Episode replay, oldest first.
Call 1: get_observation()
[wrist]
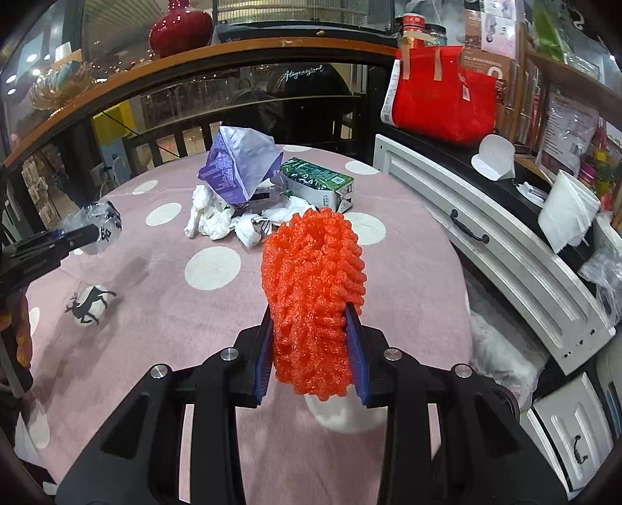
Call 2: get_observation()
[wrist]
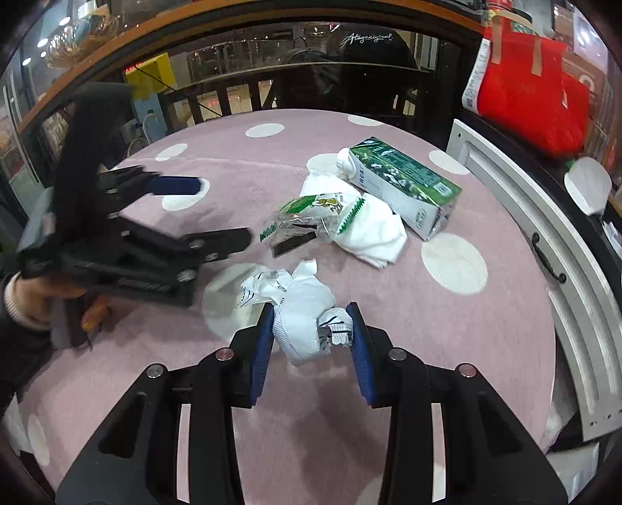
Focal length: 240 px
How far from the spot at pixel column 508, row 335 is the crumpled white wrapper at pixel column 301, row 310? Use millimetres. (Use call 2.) approx 176 millimeters
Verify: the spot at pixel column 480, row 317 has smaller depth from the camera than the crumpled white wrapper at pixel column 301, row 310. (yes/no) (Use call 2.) no
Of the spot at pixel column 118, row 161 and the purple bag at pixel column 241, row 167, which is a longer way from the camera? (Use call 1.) The spot at pixel column 118, row 161, it's more distant.
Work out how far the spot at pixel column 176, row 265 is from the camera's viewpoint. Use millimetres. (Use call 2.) I'd say 114 millimeters.
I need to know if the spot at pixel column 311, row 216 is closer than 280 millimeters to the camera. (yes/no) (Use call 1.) yes
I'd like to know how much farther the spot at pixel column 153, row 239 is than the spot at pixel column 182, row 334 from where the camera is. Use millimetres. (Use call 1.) Roughly 107 millimeters.
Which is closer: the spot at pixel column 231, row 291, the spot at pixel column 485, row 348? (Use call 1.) That's the spot at pixel column 231, row 291.
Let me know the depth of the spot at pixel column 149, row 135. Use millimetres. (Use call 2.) Depth: 641 millimeters.
